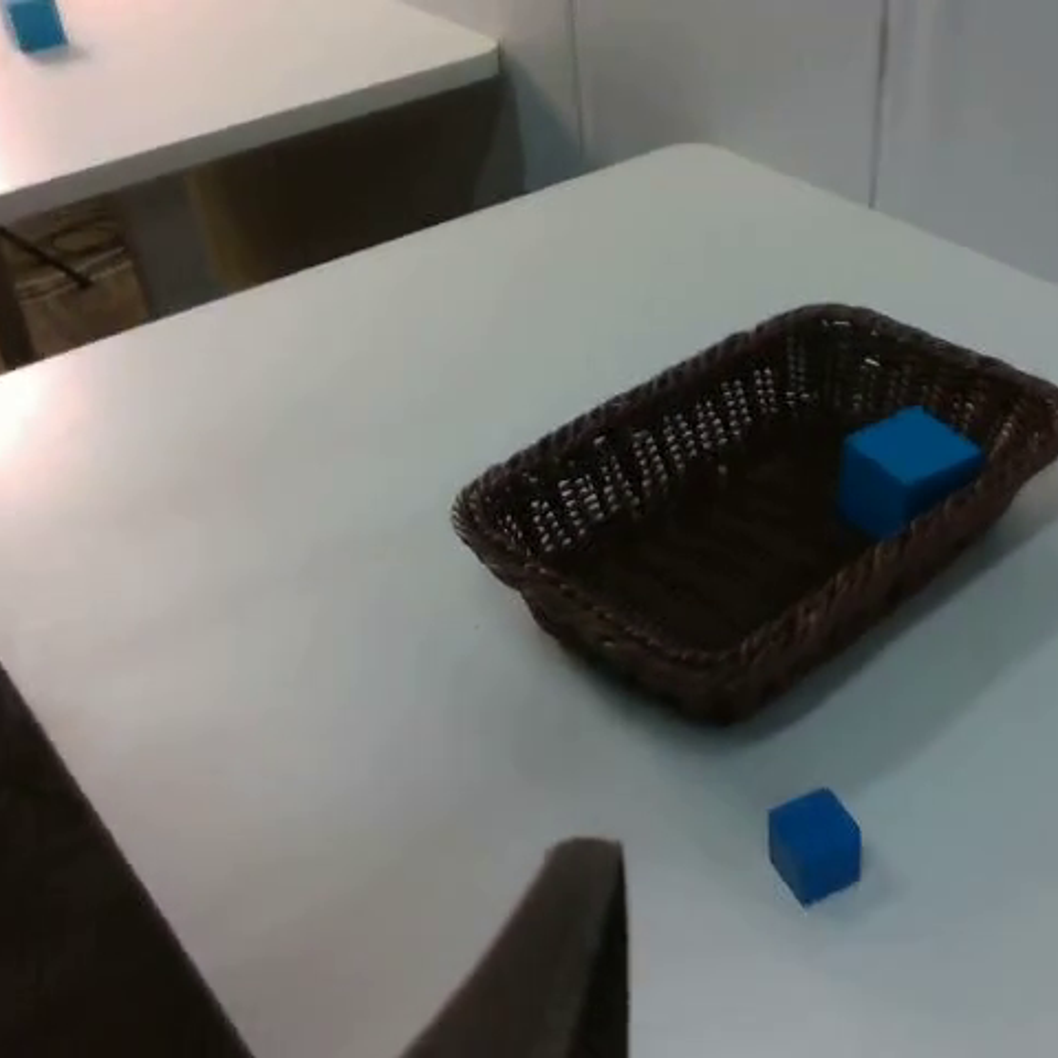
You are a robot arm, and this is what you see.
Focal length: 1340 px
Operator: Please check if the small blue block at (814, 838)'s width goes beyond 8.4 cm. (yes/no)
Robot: No.
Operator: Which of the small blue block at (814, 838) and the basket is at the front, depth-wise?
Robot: small blue block
